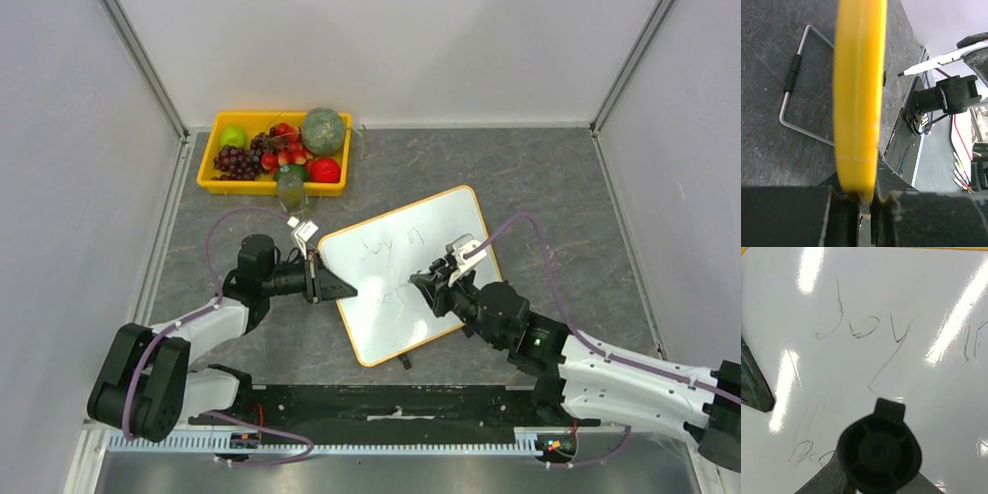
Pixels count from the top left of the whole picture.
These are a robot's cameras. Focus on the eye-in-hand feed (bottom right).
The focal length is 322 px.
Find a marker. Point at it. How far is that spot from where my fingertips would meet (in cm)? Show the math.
Where the fingertips would meet: at (869, 443), depth: about 14.9 cm
Marker: at (881, 451), depth: about 7.5 cm
Ahead = object depth - fingertip depth = 7.5 - 14.9 = -7.4 cm
Right of the fingertips: about 0.4 cm
Down from the fingertips: about -0.7 cm
Straight-line distance = sqrt(ahead^2 + right^2 + down^2) = sqrt((-7.4)^2 + 0.4^2 + (-0.7)^2) = 7.4 cm
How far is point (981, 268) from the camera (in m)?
0.202
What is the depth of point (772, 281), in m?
0.236
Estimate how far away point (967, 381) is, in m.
0.206
